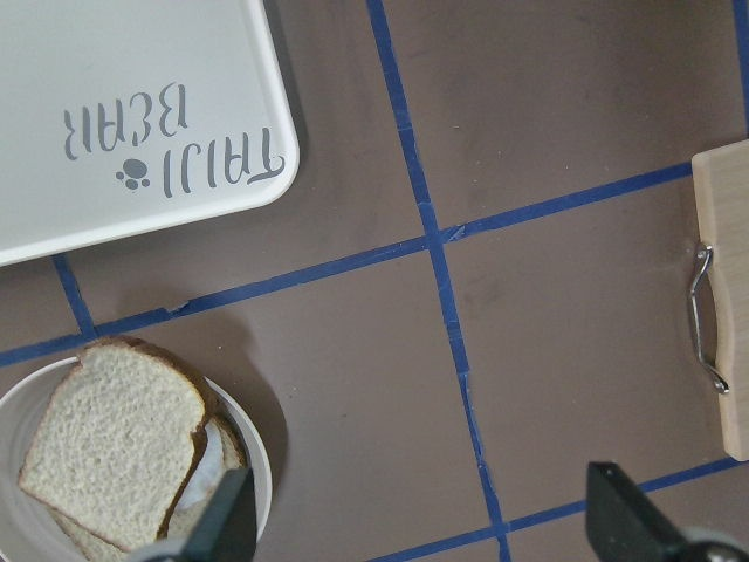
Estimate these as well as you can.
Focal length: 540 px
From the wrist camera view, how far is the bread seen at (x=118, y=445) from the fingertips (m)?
0.261 m
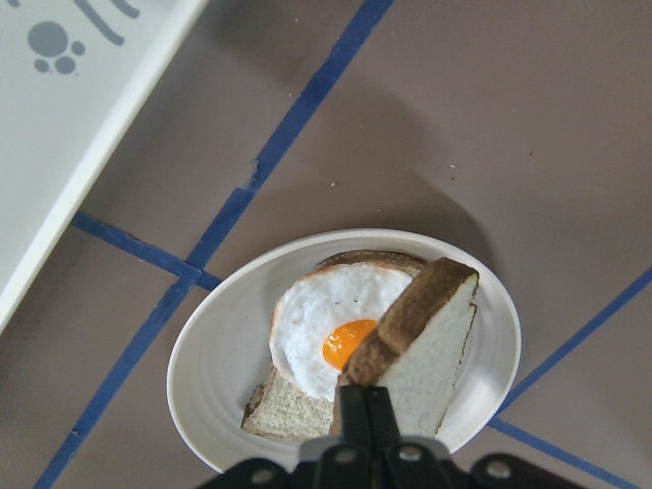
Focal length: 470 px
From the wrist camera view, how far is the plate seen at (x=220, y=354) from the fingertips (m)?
0.124 m
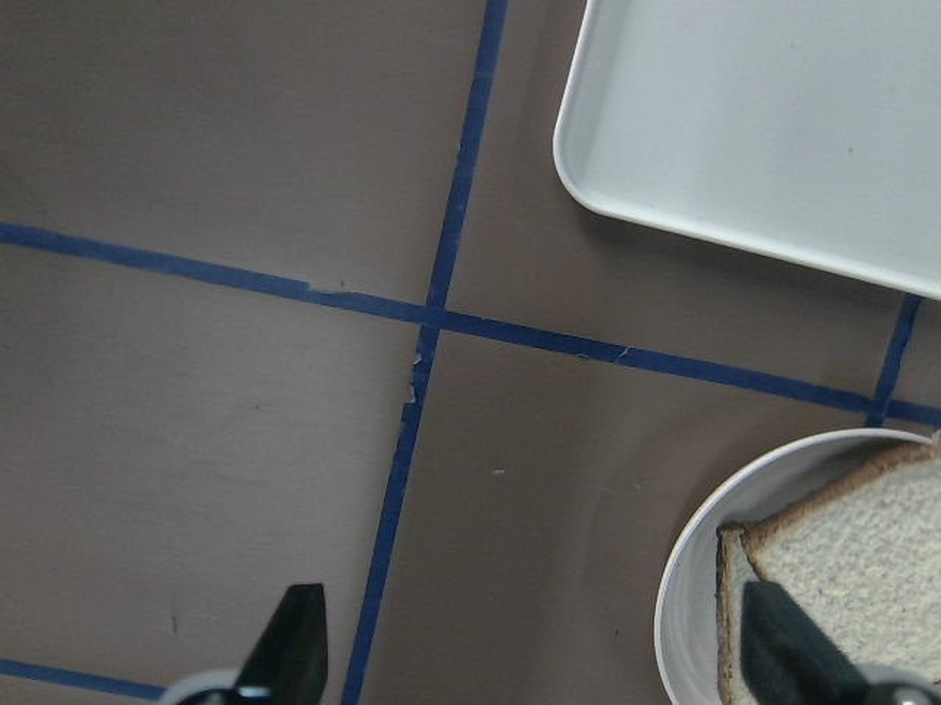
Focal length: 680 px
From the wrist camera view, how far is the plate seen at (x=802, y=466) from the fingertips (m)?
0.249 m
